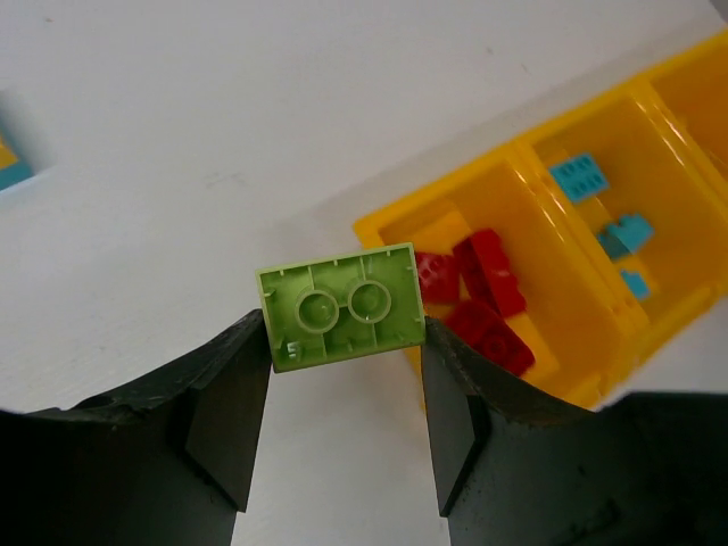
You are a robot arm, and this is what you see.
How much distance separates the camera from point (140, 374) in cm?

27.3

How much distance separates the camera from the pale green brick at (341, 307) in cm?

13.2

How much distance separates the camera from point (488, 526) in cm?

7.3

